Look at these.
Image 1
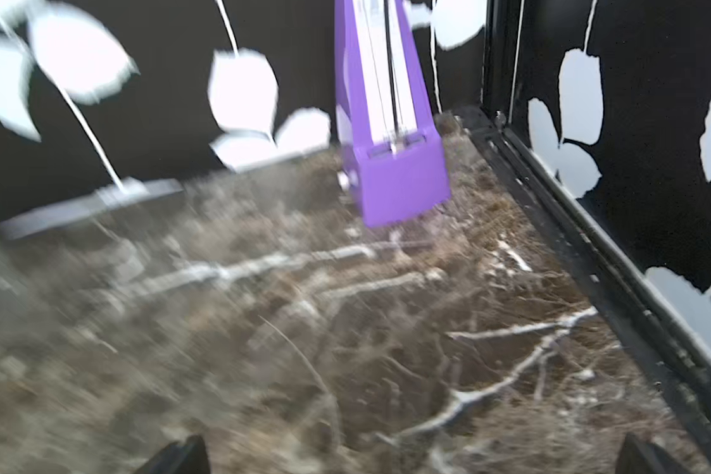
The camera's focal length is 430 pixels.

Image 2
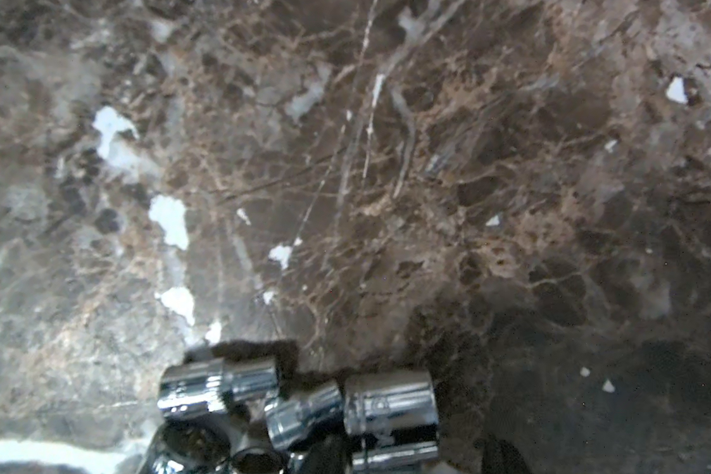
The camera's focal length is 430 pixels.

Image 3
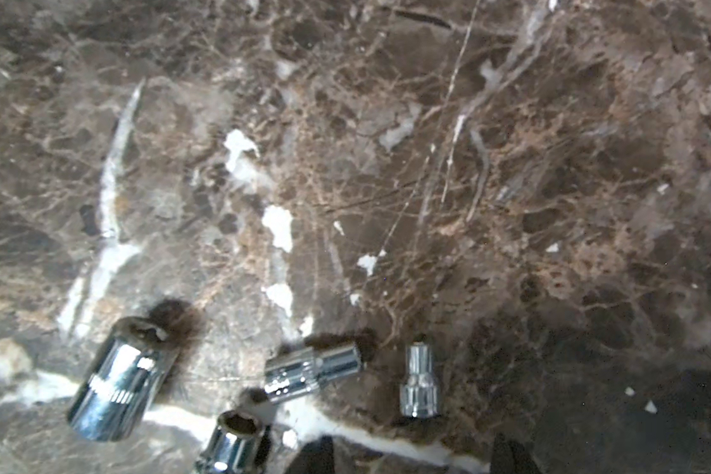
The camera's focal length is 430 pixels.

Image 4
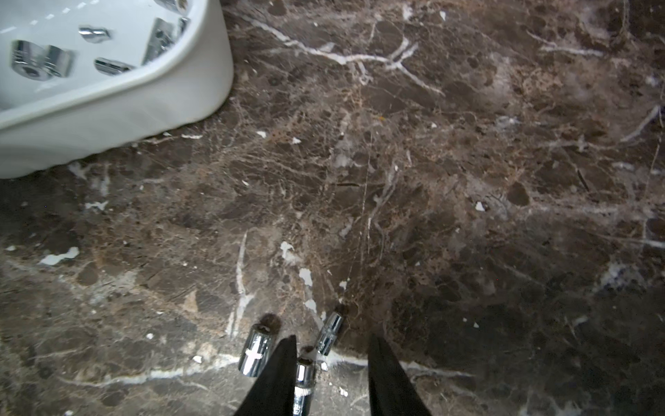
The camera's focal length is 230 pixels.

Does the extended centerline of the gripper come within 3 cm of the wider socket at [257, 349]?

nope

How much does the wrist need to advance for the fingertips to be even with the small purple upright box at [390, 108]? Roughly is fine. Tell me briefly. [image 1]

That'd be 28 cm.

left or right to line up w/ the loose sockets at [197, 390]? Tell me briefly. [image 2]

From what I can see, left.

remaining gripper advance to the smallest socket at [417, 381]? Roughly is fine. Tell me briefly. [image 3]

3 cm or so.

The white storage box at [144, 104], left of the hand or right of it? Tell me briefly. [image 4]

Left, judging by the image.

